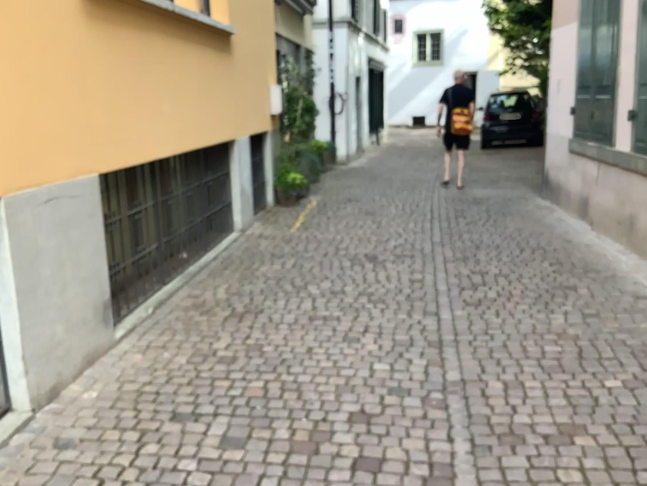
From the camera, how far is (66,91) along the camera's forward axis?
145 inches

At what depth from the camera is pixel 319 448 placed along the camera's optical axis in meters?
3.01

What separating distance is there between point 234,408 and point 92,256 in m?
1.25

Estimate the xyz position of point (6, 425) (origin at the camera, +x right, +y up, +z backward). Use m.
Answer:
(-1.43, -0.82, -3.19)

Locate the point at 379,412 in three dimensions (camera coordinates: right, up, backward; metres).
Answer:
(0.26, -0.80, -3.35)

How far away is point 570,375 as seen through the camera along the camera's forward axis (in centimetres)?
367

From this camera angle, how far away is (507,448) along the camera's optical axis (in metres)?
2.98

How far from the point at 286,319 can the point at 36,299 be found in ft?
5.74

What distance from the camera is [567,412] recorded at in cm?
327

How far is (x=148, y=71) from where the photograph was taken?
4.90 m

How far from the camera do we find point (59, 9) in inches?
143

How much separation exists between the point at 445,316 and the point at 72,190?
2466 millimetres

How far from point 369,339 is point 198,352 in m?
1.03

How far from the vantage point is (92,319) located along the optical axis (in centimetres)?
393

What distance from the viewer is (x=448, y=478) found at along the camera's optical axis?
2775 millimetres

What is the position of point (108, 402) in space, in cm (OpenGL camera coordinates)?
(-105, -78, -347)
